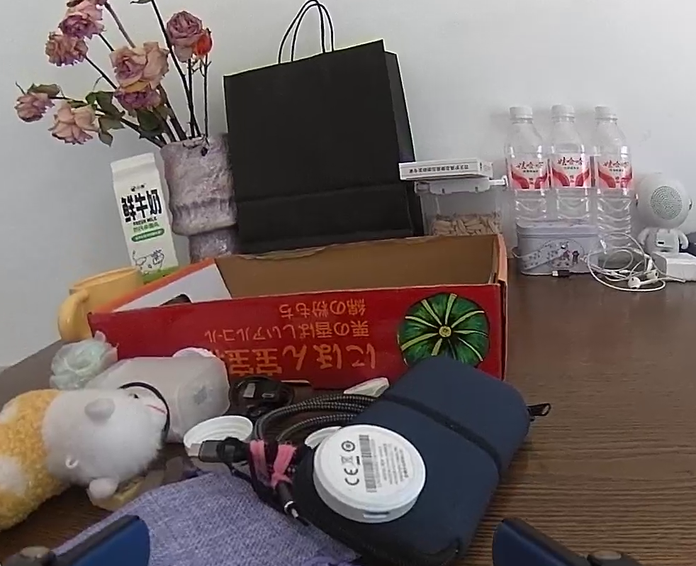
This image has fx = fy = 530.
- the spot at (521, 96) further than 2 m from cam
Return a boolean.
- false
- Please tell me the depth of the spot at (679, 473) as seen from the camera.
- Somewhere near 0.211 m.
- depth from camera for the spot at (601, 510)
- Looks like 0.197 m.
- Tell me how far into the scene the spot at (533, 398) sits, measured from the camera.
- It's about 0.313 m away.
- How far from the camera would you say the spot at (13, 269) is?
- 1.078 m from the camera.
